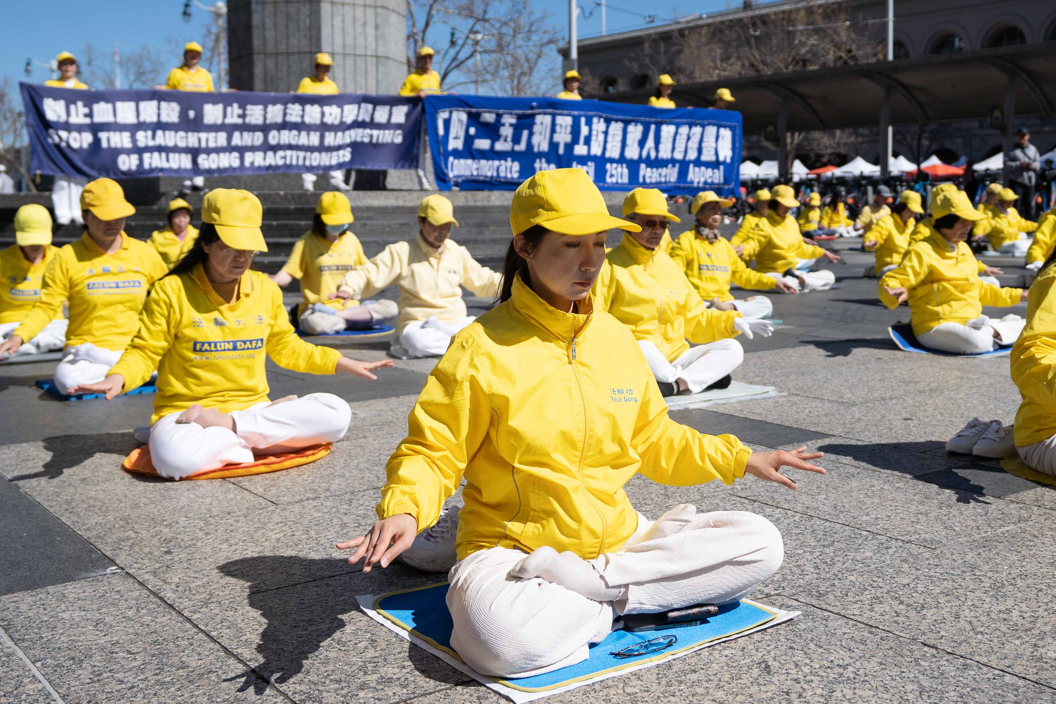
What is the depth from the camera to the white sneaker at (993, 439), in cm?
561.7
